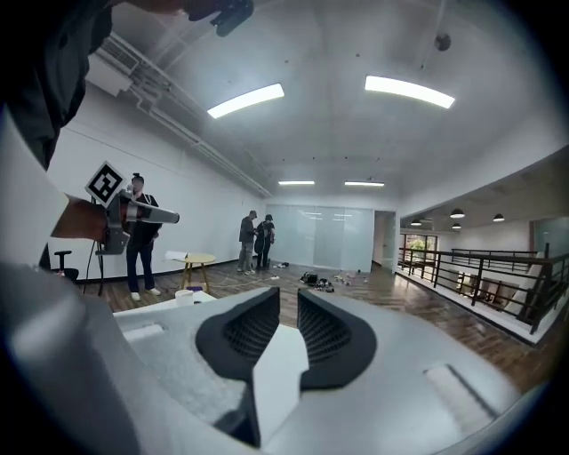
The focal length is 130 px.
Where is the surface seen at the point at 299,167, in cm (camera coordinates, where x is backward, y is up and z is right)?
(-452.2, 211.0, 36.1)

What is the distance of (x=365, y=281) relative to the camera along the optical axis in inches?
128.39

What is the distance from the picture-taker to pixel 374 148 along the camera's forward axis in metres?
3.001

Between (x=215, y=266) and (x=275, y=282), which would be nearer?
(x=275, y=282)

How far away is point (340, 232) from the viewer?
4654mm

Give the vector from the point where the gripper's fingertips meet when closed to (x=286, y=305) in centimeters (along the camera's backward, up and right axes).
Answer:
(-183.9, -117.5, -2.8)

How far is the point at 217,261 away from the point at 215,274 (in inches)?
29.41

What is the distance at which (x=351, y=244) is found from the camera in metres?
4.503

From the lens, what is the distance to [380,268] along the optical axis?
4.764 metres

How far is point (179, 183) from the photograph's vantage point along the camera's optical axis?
223.0cm

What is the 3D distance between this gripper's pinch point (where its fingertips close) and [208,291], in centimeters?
209.4

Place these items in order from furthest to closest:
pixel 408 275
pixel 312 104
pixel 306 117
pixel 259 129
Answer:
pixel 408 275 → pixel 259 129 → pixel 306 117 → pixel 312 104

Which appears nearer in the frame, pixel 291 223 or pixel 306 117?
pixel 306 117

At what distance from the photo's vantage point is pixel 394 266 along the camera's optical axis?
13.142 ft

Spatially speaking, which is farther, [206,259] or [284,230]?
[284,230]

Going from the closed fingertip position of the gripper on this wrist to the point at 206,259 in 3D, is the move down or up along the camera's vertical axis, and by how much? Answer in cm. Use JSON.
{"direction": "down", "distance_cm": 33.7}

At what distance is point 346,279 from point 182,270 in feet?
13.329

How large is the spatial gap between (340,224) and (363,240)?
1.002 m

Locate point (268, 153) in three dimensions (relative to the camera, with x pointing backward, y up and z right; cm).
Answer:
(-385.7, 229.8, -64.9)

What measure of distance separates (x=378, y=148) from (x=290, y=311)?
428.5 centimetres

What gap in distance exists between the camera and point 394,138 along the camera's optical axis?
7.906 feet

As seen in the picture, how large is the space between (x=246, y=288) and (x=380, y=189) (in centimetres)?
523.8

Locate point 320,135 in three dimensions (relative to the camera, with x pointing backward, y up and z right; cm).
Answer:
(-292.1, 227.2, 78.0)

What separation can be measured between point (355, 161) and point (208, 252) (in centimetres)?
502.3

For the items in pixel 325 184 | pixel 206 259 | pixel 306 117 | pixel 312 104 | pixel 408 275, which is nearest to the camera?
pixel 206 259

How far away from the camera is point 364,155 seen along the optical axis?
3.374 metres

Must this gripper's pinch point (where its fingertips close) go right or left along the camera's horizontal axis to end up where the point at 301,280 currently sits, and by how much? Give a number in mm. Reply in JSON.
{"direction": "right", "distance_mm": 328}
